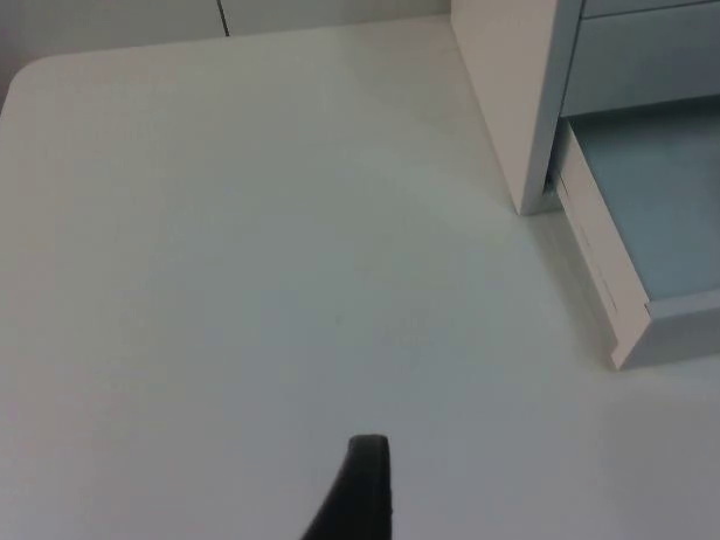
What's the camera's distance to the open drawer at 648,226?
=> That's 54.2 cm.
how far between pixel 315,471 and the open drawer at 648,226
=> Just about 30.6 cm.
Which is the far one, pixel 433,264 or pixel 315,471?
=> The more distant is pixel 433,264.
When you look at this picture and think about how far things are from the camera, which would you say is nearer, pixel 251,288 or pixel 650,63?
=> Pixel 650,63 is closer.
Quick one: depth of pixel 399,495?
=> Its depth is about 43.6 cm.
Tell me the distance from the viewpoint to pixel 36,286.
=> The depth is 54.7 cm.
